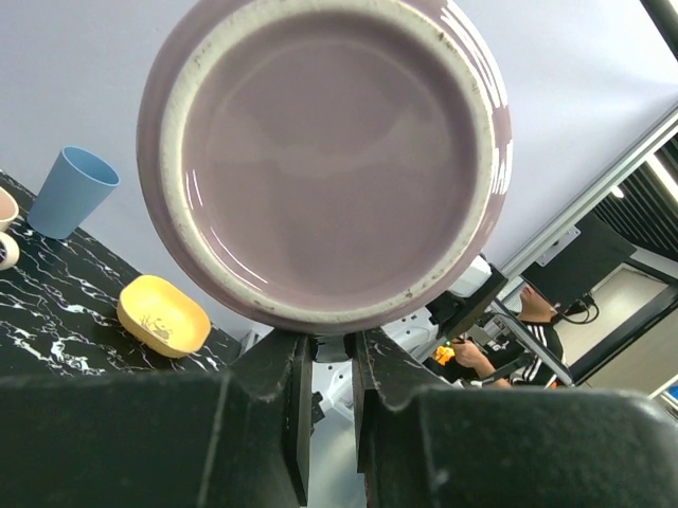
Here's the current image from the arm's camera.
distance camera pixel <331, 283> About 9.8 cm.
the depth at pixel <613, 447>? About 3.1 cm.
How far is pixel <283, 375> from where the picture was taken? About 8.1 cm.
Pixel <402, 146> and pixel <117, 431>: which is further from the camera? Pixel <402, 146>.
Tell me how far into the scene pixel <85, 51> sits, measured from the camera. About 67.7 cm.
